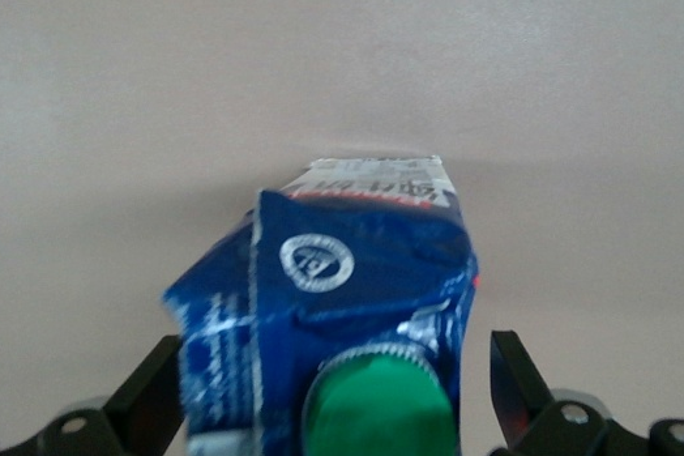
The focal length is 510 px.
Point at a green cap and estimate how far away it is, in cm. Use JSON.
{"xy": [379, 416], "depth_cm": 10.5}
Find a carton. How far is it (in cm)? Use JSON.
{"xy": [346, 286], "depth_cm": 11.4}
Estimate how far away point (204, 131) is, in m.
0.29
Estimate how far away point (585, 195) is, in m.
0.29
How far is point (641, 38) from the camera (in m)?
0.28
